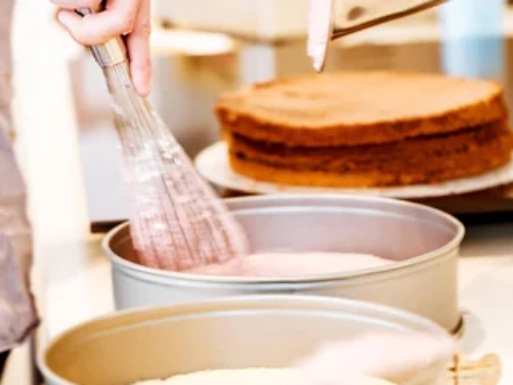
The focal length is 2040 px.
Prompt: Before I go further, how long is the round metal cake pan at x=320, y=233?
Response: 0.25 metres

Prompt: I need the length of the layered sponge cake at x=366, y=129.
Response: 0.24 metres

